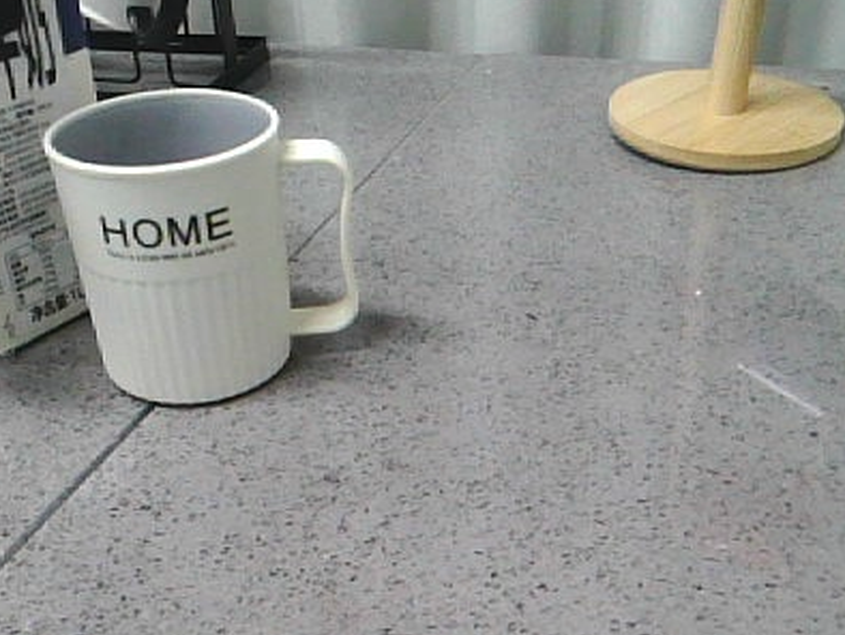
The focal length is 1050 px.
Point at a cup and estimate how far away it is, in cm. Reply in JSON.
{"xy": [168, 174], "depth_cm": 34.5}
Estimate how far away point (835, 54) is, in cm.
70.7
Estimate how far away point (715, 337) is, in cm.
42.4
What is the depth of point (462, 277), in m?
0.477
